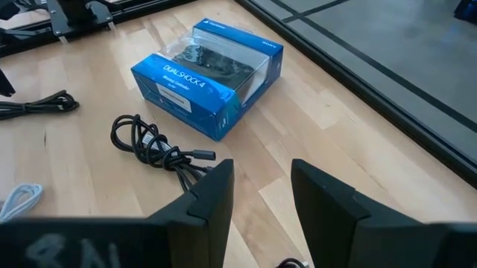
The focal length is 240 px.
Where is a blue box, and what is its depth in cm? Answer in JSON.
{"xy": [209, 74], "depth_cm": 37.1}
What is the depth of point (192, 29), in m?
0.46
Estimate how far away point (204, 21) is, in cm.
46.5
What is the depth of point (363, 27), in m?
2.43
